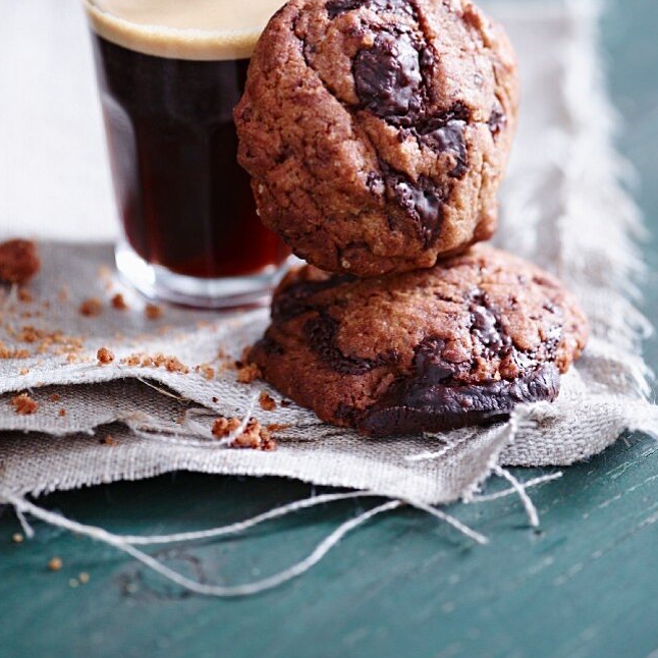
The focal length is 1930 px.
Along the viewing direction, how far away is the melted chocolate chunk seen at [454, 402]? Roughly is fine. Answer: 35 centimeters
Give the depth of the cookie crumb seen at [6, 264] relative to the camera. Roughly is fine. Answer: 40 centimeters
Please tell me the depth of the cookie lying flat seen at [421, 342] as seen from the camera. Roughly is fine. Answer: 36 centimeters
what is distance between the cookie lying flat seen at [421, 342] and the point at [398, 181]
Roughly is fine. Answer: 3 centimeters
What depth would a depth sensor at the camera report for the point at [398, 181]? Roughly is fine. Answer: 36 centimeters
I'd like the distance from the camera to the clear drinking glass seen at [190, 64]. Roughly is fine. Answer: 38 centimeters
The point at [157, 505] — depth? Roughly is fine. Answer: 34 centimeters
